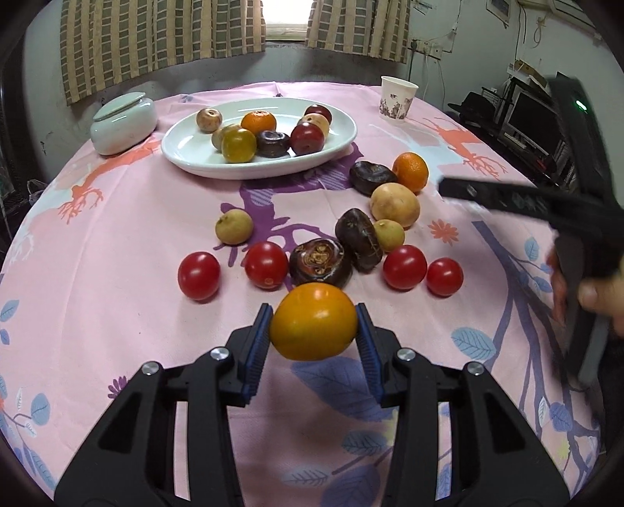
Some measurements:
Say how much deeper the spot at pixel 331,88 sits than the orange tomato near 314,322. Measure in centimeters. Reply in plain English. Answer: The spot at pixel 331,88 is farther from the camera than the orange tomato near 314,322 by 40.0 centimetres.
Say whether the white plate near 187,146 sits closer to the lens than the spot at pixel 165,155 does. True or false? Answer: false
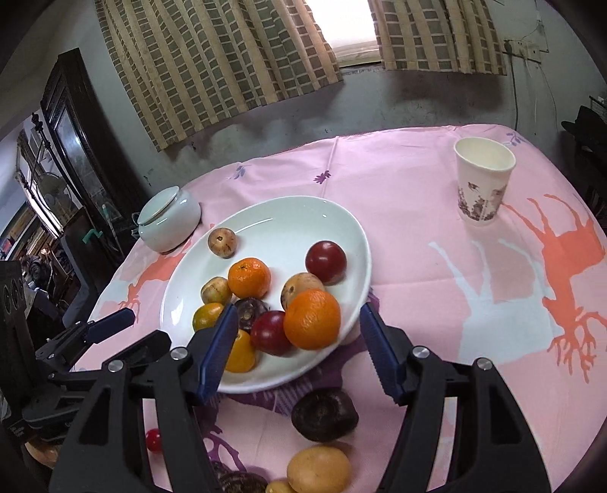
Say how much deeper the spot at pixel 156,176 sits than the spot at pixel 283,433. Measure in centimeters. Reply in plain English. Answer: The spot at pixel 156,176 is farther from the camera than the spot at pixel 283,433 by 102.2 centimetres.
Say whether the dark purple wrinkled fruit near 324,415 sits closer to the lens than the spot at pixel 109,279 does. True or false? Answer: true
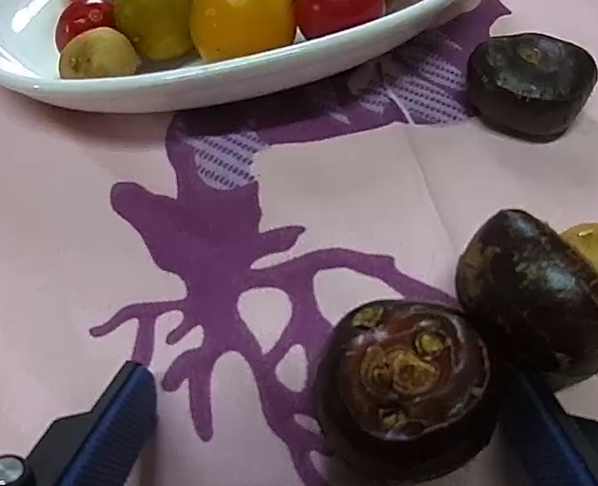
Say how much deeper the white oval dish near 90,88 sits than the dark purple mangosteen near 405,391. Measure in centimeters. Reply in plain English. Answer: The white oval dish near 90,88 is farther from the camera than the dark purple mangosteen near 405,391 by 4.9 centimetres.
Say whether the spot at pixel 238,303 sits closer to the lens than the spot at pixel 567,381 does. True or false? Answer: false
